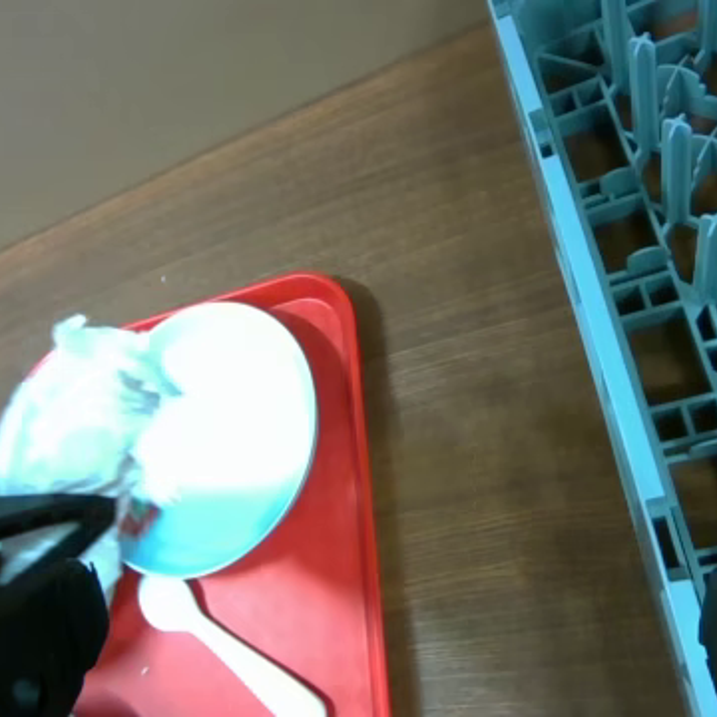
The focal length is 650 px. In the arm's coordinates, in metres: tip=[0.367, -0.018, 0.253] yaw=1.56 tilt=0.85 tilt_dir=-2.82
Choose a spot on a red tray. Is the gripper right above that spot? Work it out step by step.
Red tray: pixel (295, 598)
Where the gripper would land: (582, 602)
Offset right in the picture: about -0.165 m
Offset up in the picture: about 0.001 m
Picture right, in the arm's axes = (cos(yaw), sin(yaw)) = (cos(1.56), sin(1.56)) = (0.011, 1.000)
Picture up, in the arm's axes = (-sin(yaw), cos(yaw)) = (-1.000, 0.011)
Move = offset right * picture right + offset up * picture up = -0.165 * (0.011, 1.000) + 0.001 * (-1.000, 0.011) = (-0.003, -0.165) m
New position = tip + move = (0.367, -0.018) + (-0.003, -0.165) = (0.364, -0.183) m
Length of the move = sqrt((-0.003)^2 + (-0.165)^2) = 0.165 m
Lined up (within 0.02 m)? 0.165 >= 0.02, so no
